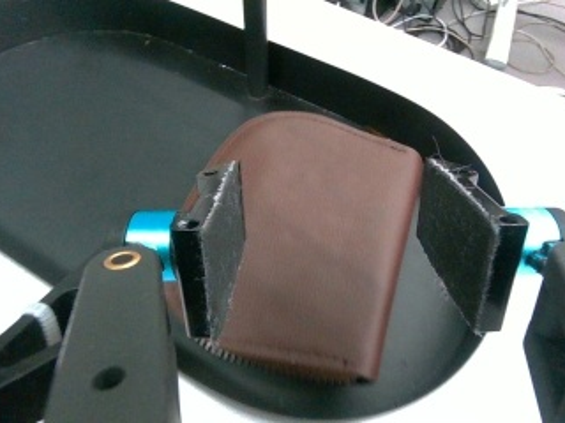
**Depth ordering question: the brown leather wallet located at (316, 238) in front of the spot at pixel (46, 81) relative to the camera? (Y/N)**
Y

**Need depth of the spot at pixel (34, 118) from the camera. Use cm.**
20.4 cm

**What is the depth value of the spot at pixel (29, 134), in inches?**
7.8 in

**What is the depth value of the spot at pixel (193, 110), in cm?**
20.9 cm

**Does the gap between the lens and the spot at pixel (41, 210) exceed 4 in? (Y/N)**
Y

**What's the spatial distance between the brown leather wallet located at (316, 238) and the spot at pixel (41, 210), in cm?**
12.4 cm

